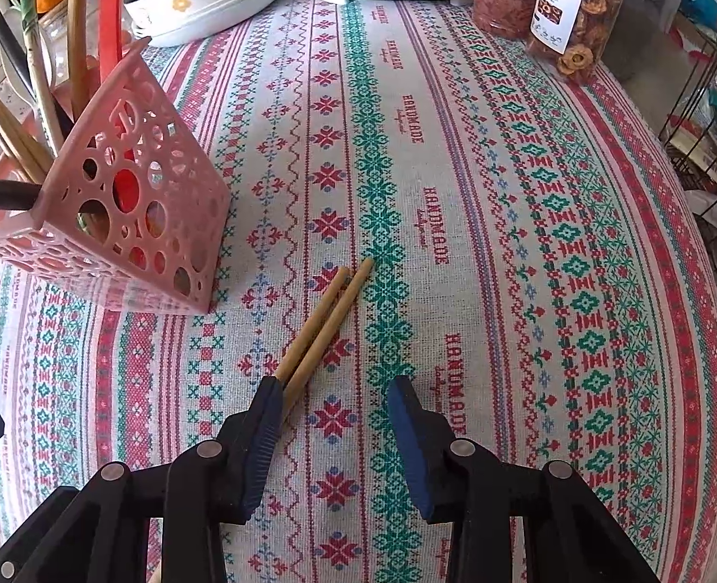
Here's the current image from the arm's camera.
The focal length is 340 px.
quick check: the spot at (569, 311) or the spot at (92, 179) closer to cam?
spot at (92, 179)

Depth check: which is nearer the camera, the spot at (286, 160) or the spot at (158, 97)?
spot at (158, 97)

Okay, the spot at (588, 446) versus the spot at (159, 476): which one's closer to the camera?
spot at (159, 476)

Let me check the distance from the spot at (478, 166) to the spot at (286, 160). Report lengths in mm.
99

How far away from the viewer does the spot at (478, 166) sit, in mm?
154

